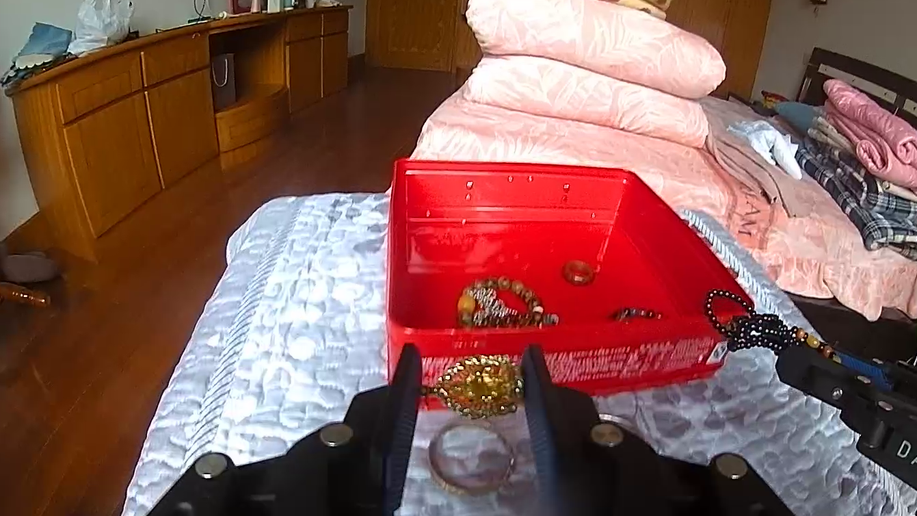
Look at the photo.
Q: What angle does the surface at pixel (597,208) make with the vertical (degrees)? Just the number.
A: 2
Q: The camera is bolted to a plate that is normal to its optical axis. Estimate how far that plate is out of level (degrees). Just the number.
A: 56
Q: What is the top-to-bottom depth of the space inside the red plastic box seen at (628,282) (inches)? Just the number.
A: 2.6
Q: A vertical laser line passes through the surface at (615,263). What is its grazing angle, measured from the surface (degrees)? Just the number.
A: 88
